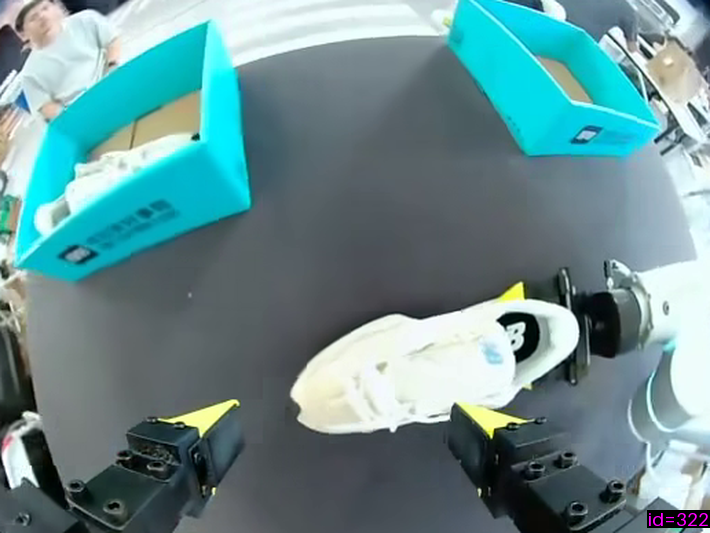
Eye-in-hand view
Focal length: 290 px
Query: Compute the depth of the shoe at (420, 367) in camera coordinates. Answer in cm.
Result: 22.6 centimetres
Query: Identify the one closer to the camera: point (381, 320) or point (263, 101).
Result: point (381, 320)
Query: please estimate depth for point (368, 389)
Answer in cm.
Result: 22.8 centimetres
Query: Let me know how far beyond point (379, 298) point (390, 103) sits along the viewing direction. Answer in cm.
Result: 6.8 centimetres
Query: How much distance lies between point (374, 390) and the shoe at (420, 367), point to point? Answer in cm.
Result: 4.3 centimetres
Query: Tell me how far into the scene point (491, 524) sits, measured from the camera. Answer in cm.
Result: 25.4 centimetres
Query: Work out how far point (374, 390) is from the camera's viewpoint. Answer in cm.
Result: 22.6 centimetres
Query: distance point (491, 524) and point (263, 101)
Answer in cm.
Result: 72.4 centimetres
